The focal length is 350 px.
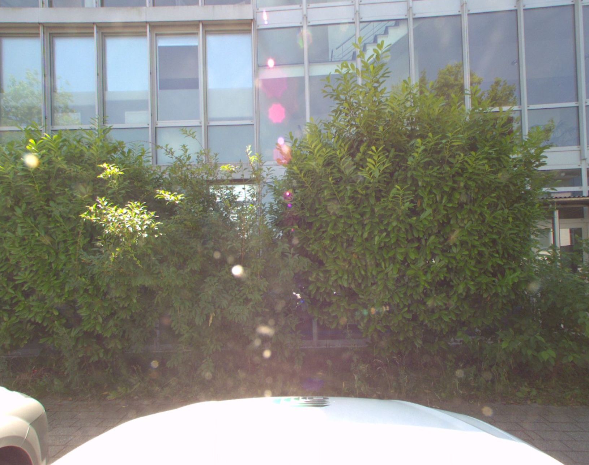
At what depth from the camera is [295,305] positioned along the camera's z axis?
181 inches

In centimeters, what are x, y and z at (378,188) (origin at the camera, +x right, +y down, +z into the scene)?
(93, -47, 390)

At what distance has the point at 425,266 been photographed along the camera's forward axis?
12.4 feet

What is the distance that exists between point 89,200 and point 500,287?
4669 mm

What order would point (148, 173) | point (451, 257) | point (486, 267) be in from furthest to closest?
point (148, 173)
point (486, 267)
point (451, 257)

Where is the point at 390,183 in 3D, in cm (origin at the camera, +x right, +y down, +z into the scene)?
(109, -54, 404)

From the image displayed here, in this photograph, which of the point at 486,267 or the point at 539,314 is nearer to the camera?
the point at 486,267

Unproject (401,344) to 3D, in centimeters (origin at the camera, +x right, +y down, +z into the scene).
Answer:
(134, 137, 425)

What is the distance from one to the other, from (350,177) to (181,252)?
1.99 metres

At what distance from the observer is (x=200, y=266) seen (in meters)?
4.03

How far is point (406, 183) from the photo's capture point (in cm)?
382

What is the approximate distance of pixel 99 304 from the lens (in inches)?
154

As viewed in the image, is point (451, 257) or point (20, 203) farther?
point (20, 203)

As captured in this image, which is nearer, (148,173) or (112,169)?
(112,169)

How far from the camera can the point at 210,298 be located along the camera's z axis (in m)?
3.47

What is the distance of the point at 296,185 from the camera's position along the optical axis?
438 cm

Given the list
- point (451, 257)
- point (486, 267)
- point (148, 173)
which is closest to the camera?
point (451, 257)

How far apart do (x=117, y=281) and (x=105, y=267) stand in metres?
0.54

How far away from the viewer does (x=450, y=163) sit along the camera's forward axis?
3757 mm

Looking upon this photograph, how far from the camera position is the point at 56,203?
173 inches

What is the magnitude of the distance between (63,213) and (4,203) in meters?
0.82

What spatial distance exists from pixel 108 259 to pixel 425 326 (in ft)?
11.5

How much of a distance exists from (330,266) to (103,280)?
256 centimetres
